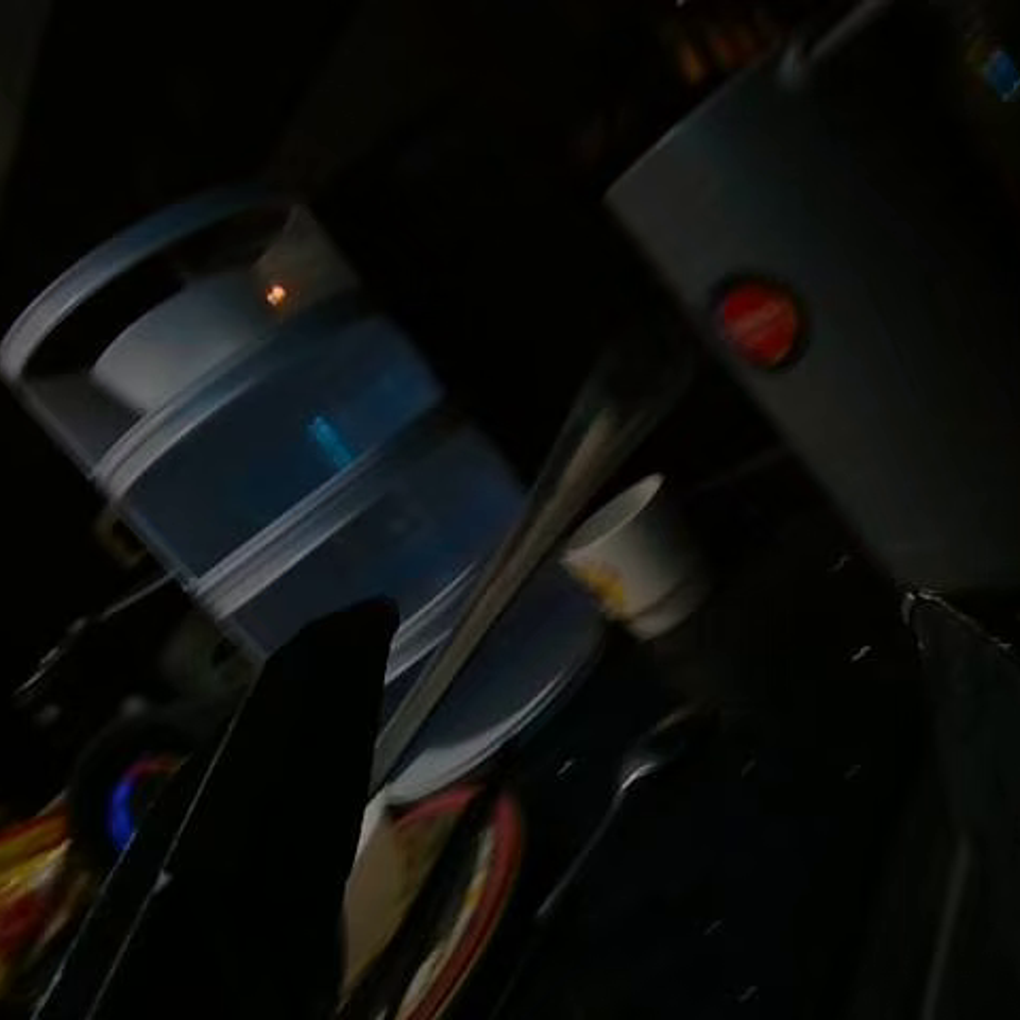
Prompt: With the gripper opened to 4.9 centimeters, will the white cup located at (627, 553) fit between the fingers?
Response: No

